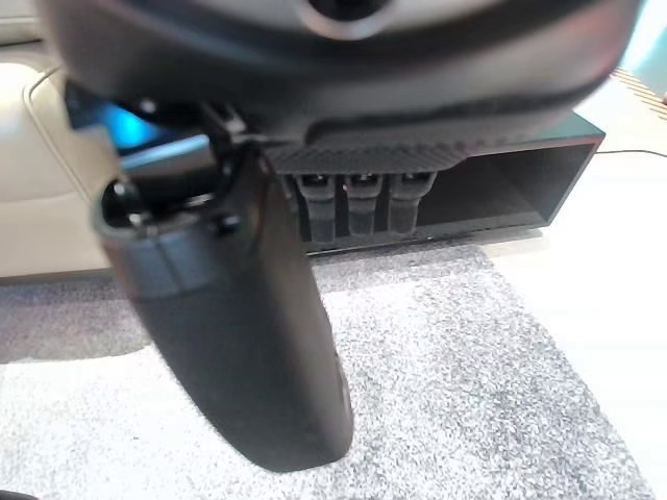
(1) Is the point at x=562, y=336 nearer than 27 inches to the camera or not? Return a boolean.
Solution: true
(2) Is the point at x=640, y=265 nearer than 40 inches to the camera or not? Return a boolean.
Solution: true
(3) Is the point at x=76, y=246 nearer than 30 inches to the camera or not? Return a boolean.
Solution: true
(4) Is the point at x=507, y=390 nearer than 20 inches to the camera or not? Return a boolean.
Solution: true
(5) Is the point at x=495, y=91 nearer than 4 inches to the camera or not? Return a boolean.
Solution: true
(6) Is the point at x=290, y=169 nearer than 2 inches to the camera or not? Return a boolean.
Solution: false
